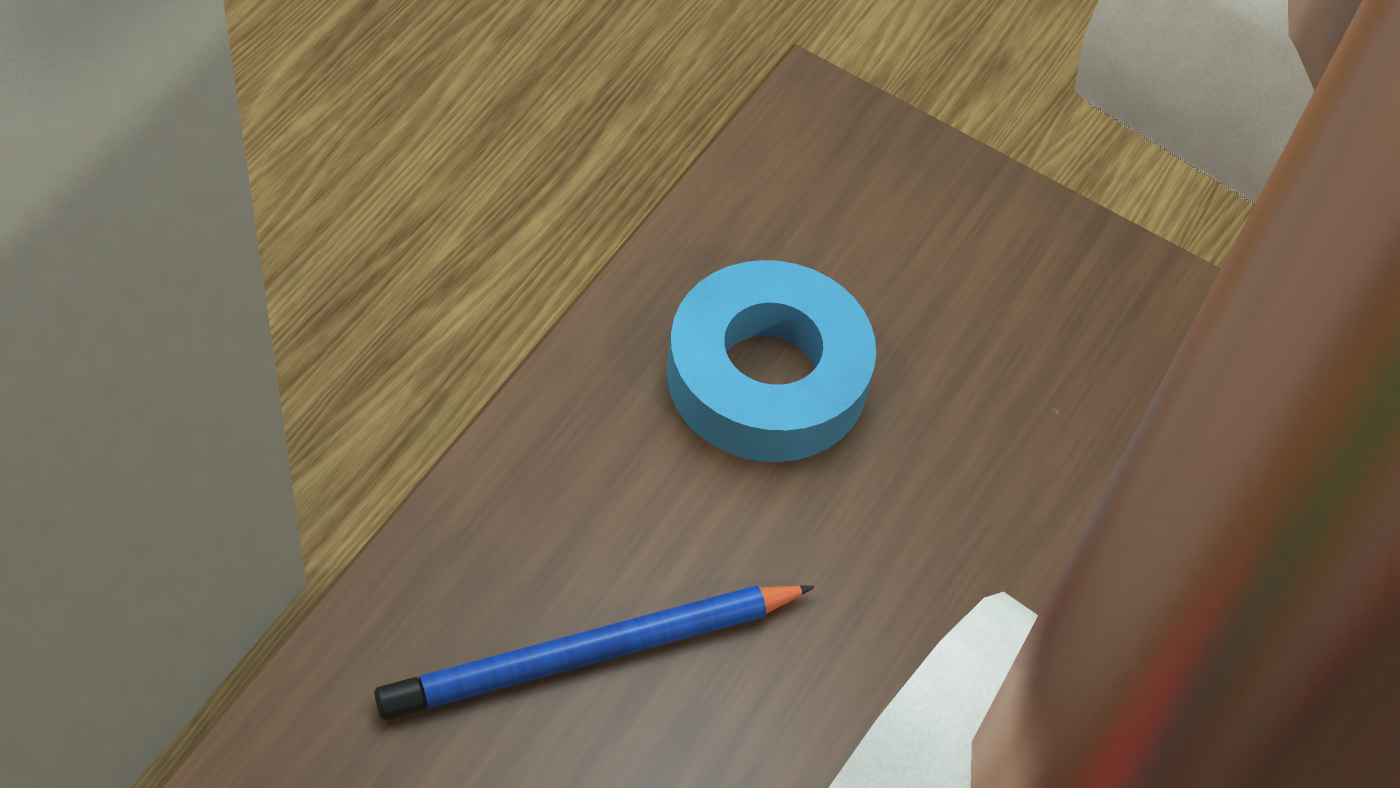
> Give me the range from the camera to the point at (495, 659). Give it in m. Leave out the unit.
0.651
> When you look at this picture and think about how far things are from the camera, which would you say is nearer, the point at (173, 361) or the point at (764, 330)?
point at (764, 330)
> Work out how much farther the point at (732, 623) lies from the camera than the point at (1036, 735) does. Give it in m. Leave out the unit.
0.257
> Is the point at (1052, 646) farther from the camera than the point at (642, 628), or is it the other way around?
point at (642, 628)
> Report the depth value at the pen @ (580, 649). Give it in m. Leave out the unit.
0.655
